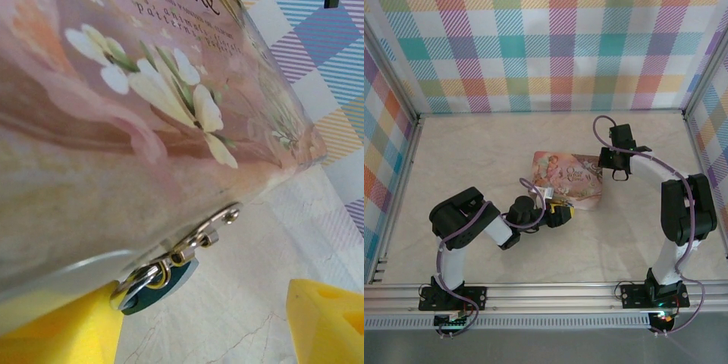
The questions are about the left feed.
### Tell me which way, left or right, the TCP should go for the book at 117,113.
left

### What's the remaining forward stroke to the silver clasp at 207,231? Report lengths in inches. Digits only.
0.3

